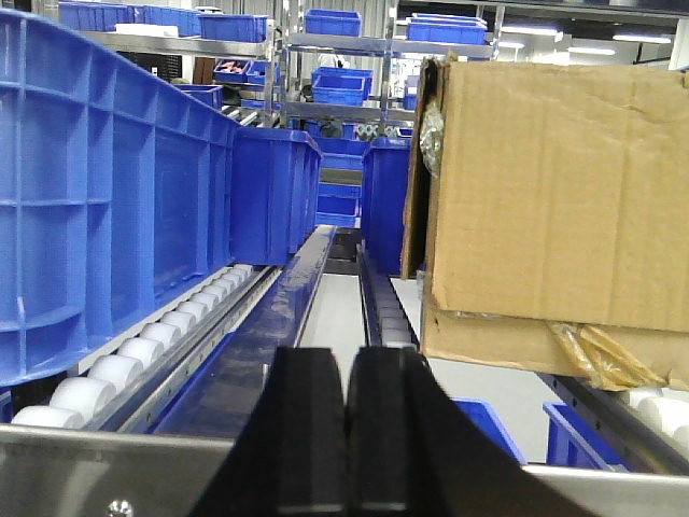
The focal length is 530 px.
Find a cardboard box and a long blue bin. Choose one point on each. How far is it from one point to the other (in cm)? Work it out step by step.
Cardboard box: at (556, 193), depth ≈ 30.9 cm
Long blue bin: at (108, 205), depth ≈ 29.4 cm
Gap across the image ≈ 25.1 cm
Depth gap = 30.9 - 29.4 = 1.5 cm
Total distance = sqrt(gap across the image^2 + depth gap^2) = sqrt(25.1^2 + 1.5^2) = 25.1 cm
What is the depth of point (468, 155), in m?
0.310
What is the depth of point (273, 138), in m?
0.649
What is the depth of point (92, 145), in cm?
27.1
